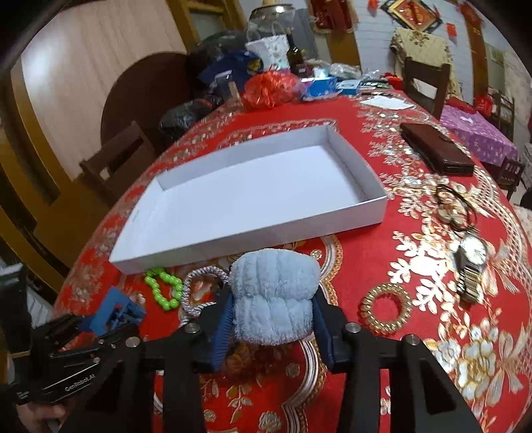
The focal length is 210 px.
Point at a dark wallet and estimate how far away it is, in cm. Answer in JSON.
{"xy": [427, 134], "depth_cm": 24.8}
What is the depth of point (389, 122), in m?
0.341
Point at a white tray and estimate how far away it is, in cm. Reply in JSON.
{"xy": [300, 184], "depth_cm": 25.6}
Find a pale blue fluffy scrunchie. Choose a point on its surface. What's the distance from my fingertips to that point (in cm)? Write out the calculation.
Where the fingertips would meet: pixel (269, 293), depth ≈ 12.9 cm
Pale blue fluffy scrunchie: pixel (274, 284), depth ≈ 10.1 cm
Forward = object depth - fingertip depth = 10.1 - 12.9 = -2.8 cm
Right of the fingertips ≈ 0.2 cm
Down from the fingertips ≈ -1.2 cm
Straight-line distance = sqrt(forward^2 + right^2 + down^2) = sqrt((-2.8)^2 + 0.2^2 + (-1.2)^2) = 3.1 cm
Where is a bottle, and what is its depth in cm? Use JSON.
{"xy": [298, 68], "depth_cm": 67.9}
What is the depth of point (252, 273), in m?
0.105
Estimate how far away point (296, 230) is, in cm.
18.5
